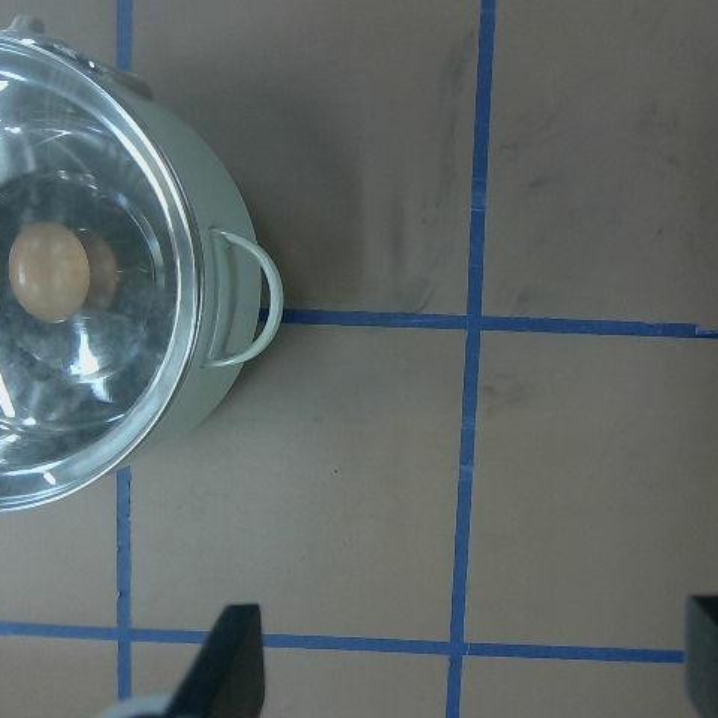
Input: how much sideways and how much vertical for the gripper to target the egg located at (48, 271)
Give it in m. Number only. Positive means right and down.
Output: [-0.223, -0.086]
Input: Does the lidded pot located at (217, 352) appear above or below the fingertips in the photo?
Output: above
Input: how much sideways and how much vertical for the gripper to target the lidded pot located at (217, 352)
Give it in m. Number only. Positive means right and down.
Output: [-0.118, -0.043]
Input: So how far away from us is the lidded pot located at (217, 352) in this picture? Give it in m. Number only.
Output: 0.366
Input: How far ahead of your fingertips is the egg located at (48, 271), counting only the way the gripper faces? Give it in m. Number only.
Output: 0.245
